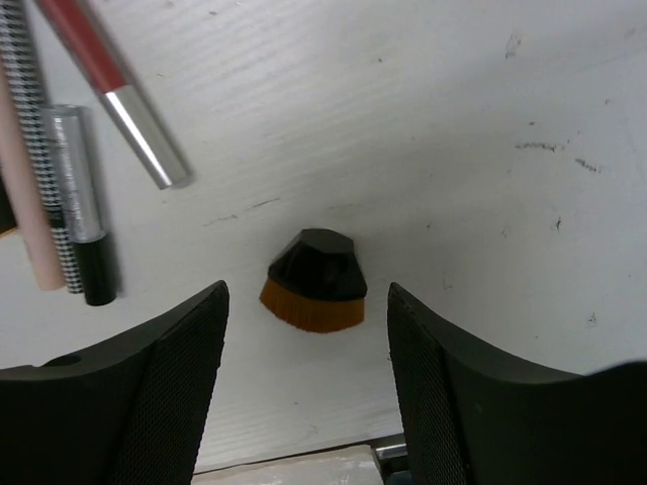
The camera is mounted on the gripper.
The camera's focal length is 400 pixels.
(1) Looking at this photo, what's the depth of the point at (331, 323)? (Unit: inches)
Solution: It's about 6.6 inches away.
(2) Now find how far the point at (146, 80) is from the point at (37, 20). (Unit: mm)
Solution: Approximately 42 millimetres.
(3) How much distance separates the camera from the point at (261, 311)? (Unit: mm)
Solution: Close to 197 millimetres.
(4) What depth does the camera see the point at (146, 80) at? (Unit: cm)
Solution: 15.3 centimetres.
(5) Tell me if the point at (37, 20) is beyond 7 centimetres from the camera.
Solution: yep
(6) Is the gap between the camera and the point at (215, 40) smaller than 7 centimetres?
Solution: nope
